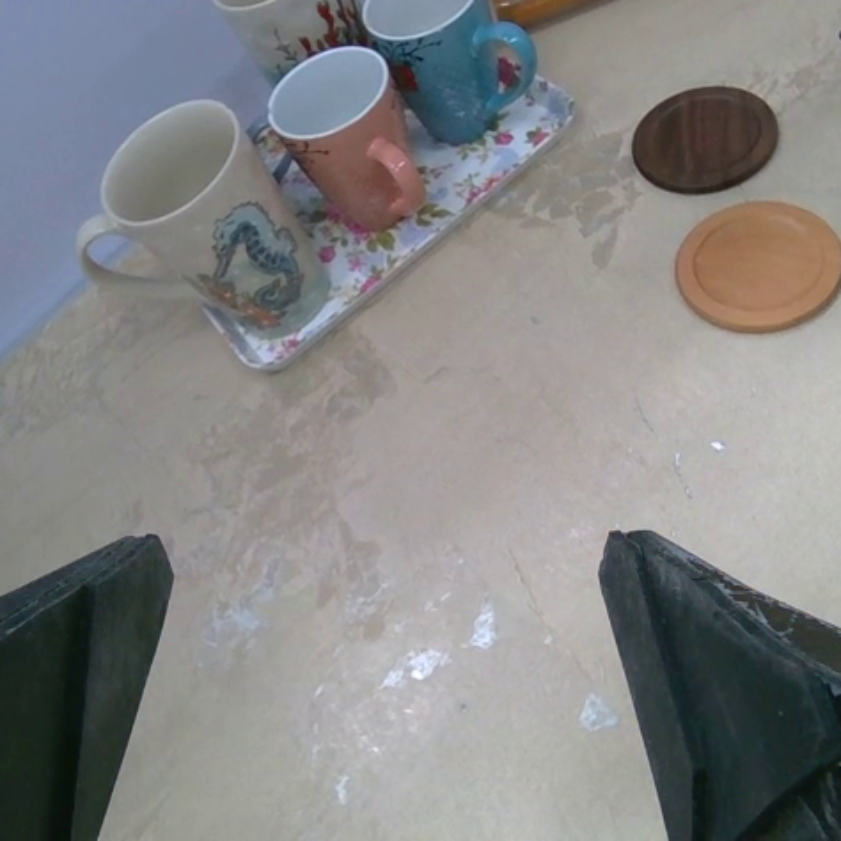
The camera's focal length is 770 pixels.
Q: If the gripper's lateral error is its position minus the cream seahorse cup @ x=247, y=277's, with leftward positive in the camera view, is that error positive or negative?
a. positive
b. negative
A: b
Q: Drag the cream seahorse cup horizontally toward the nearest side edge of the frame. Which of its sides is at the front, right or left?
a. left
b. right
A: a
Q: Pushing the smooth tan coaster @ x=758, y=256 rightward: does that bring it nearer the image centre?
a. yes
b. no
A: b
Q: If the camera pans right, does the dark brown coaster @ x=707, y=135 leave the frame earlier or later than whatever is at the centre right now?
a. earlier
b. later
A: b
